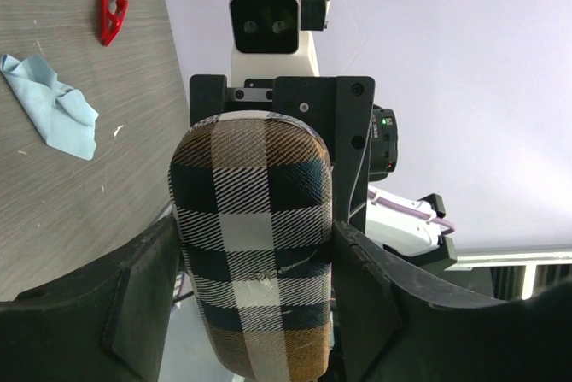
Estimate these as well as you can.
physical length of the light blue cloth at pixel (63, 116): 0.13 meters
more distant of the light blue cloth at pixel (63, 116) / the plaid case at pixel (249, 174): the light blue cloth
